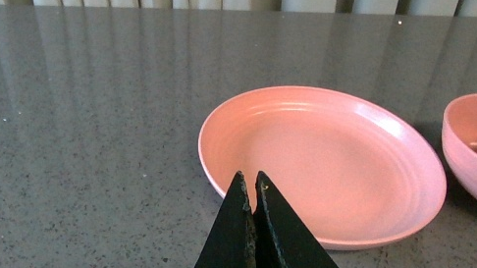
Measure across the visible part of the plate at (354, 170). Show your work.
Real size ≈ 18.8 cm
Edges: (215, 109), (433, 217)
Size in pixels = √((433 - 215)² + (217 - 109)²) = 243 px
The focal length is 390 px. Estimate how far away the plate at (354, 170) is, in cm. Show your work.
Distance = focal length · real size / size in pixels = 390 · 18.8 / 243 = 30.2 cm
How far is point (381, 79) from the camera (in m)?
0.488
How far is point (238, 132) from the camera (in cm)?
36.6
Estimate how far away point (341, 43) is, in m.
0.580
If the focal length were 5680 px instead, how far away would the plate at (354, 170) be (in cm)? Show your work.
Distance = focal length · real size / size in pixels = 5680 · 18.8 / 243 = 439.4 cm
